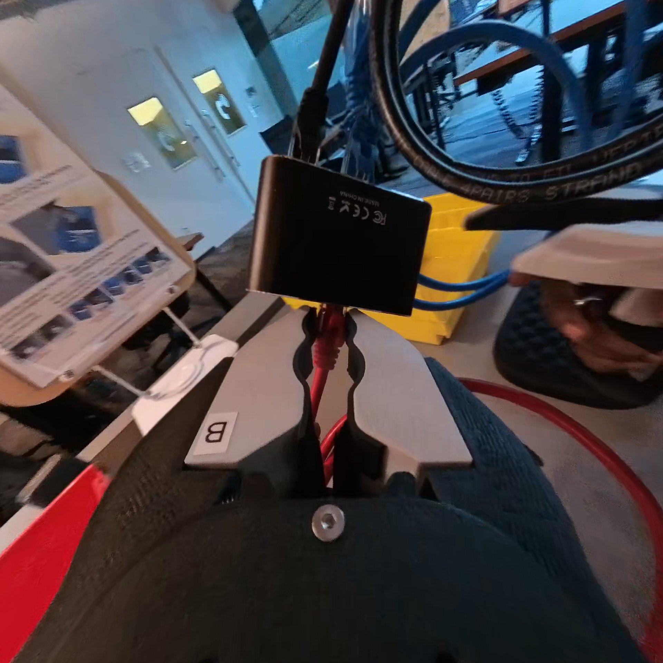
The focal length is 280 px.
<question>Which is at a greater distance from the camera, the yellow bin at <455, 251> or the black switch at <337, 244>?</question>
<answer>The yellow bin.</answer>
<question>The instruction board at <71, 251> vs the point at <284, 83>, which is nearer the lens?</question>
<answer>The instruction board at <71, 251>.</answer>
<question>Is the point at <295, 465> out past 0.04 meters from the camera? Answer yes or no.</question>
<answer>Yes.</answer>
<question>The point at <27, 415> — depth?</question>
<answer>1.501 meters.</answer>
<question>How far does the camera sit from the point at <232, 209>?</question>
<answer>4.764 meters.</answer>
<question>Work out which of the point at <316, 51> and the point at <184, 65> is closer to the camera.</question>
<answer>The point at <184, 65>.</answer>
